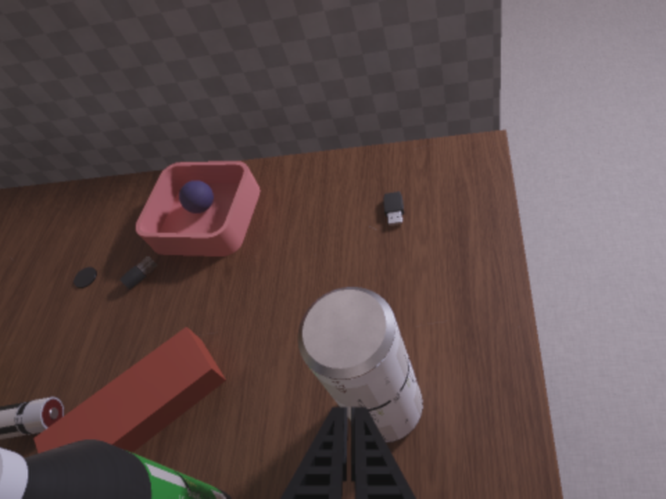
If you stretched a string from the battery at column 22, row 417 straight to the plug at column 393, row 208, how long would it be, in metres? Number only.

0.346

What's the distance from my viewpoint to the block at column 140, row 398, in metres? Number only.

0.401

Tell me how far into the scene the tray at column 179, row 219 sits, measured from the camera. (Unit: metres) Number only.

0.535

From this vantage point, how far off is the ball at column 196, row 197, in metres? Number only.

0.507

what depth is the battery at column 22, row 417 at
(Unit: metres) Number only.

0.421

